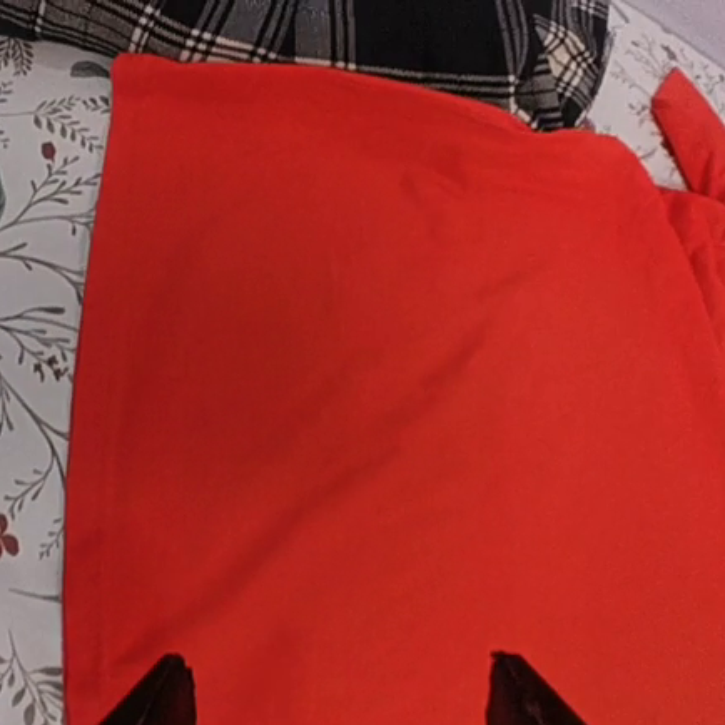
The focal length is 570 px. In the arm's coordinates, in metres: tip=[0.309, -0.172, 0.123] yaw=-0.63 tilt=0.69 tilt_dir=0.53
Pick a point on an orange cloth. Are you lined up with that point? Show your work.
Orange cloth: pixel (423, 410)
Spot straight below the gripper: (245, 584)
Gap right in the image ≈ 0.074 m
Gap up in the image ≈ 0.069 m
Image right, in the arm's axes = (cos(yaw), sin(yaw)) = (cos(-0.63), sin(-0.63)) = (0.808, -0.589)
Image up, in the arm's axes = (-sin(yaw), cos(yaw)) = (0.589, 0.808)
Move = gap right · image right + gap up · image up = 0.074 · (0.808, -0.589) + 0.069 · (0.589, 0.808) = (0.100, 0.012) m
Goal = tip + move = (0.309, -0.172) + (0.100, 0.012) = (0.409, -0.160) m
Distance to move = √(0.100² + 0.012²) = 0.101 m
Lined up (within 0.02 m)? 0.101 ≥ 0.02, so no
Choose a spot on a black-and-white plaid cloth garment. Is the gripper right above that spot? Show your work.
Black-and-white plaid cloth garment: pixel (532, 57)
Spot straight below the gripper: (245, 584)
Gap right in the image ≈ 0.118 m
Gap up in the image ≈ 0.231 m
Image right, in the arm's axes = (cos(yaw), sin(yaw)) = (cos(-0.63), sin(-0.63)) = (0.808, -0.589)
Image up, in the arm's axes = (-sin(yaw), cos(yaw)) = (0.589, 0.808)
Move = gap right · image right + gap up · image up = 0.118 · (0.808, -0.589) + 0.231 · (0.589, 0.808) = (0.231, 0.117) m
Goal = tip + move = (0.309, -0.172) + (0.231, 0.117) = (0.540, -0.055) m
Distance to move = √(0.231² + 0.117²) = 0.259 m
Lined up (within 0.02 m)? 0.259 ≥ 0.02, so no
